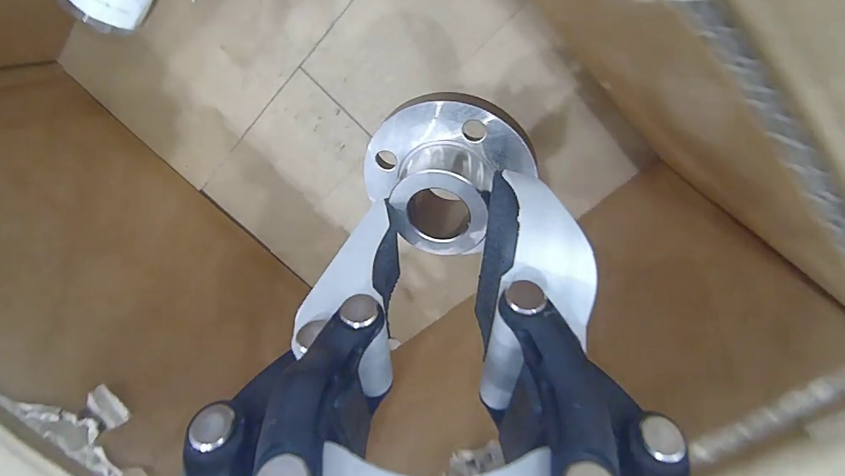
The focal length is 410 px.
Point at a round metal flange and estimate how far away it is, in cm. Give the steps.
Pixel: (437, 151)
Edges: (384, 122), (485, 199)
Size in the image = sqrt((485 - 384)^2 + (199 - 122)^2) = 127 px
Physical size ≈ 3.9 cm
Depth = focal length * physical size / size in the image = 410 * 3.9 / 127 = 12.6 cm
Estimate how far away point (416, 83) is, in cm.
22.6
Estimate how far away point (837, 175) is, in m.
0.065
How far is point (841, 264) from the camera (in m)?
0.082
